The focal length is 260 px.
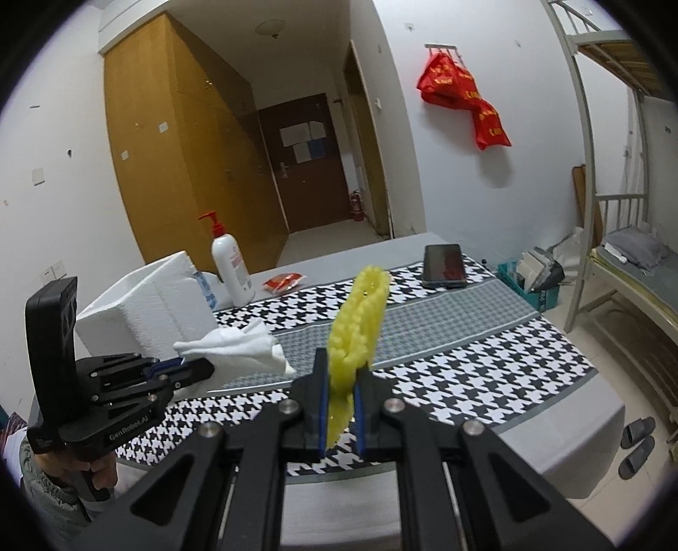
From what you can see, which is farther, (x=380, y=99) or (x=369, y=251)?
(x=380, y=99)

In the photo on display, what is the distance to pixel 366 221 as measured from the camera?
3.593 meters

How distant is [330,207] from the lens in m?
3.814

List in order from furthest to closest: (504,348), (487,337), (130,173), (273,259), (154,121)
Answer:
(273,259) → (130,173) → (154,121) → (487,337) → (504,348)

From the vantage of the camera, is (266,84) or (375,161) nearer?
(375,161)

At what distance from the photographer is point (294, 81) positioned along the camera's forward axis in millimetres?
2853

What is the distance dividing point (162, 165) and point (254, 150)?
5.944ft

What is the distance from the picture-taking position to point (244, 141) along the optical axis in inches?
93.37

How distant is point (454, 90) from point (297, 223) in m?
3.224

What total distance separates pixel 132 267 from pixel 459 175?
2073mm

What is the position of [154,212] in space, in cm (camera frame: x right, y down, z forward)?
(-117.9, -48.1, 129.2)

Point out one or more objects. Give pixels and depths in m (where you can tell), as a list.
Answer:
- phone [444, 266]: 0.436 m
- metal bunk bed [610, 221]
- houndstooth cloth [487, 352]: 0.259 m
- desk [445, 339]: 0.298 m

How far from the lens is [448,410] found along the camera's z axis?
0.697 ft

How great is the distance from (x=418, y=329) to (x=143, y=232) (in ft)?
5.850

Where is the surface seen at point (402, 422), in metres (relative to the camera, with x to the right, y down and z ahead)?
(0.018, 0.038, 0.065)

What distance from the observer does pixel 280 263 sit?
2878 millimetres

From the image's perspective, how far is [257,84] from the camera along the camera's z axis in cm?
281.7

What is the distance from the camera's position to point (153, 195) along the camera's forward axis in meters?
1.239
